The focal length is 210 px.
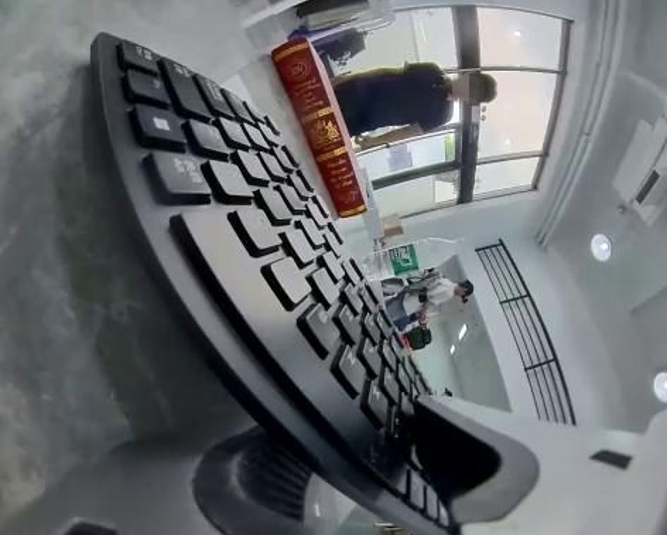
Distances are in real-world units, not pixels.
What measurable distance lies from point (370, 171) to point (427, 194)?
1.236 m

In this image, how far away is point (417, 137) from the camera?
10.011ft

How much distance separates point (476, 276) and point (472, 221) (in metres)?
1.184

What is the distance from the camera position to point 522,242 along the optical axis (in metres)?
3.903

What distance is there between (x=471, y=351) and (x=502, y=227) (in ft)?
9.678

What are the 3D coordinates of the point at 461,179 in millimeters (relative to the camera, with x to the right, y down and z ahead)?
(2350, -1727, 3493)

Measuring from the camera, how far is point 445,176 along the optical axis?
3531 millimetres

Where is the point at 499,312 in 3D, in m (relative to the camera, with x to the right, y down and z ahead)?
(3.260, 0.834, 3.417)

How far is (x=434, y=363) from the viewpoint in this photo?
4.845 meters

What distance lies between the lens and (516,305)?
132.34 inches

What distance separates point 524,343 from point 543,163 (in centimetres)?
365.8

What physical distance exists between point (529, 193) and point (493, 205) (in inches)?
40.08

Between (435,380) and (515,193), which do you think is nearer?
(515,193)

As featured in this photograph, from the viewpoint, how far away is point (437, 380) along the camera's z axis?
15.127ft

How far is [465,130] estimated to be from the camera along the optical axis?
9.229 feet

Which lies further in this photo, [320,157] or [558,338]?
[558,338]

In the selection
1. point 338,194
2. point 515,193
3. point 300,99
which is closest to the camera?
point 300,99

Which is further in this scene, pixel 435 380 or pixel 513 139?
pixel 435 380

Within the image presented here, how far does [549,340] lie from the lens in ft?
8.819

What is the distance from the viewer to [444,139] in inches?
119.24

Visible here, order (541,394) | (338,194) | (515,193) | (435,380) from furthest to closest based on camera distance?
(435,380)
(515,193)
(541,394)
(338,194)

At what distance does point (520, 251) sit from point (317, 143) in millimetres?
5534

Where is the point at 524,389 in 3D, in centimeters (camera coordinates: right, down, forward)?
(332.9, 211.9, 251.0)
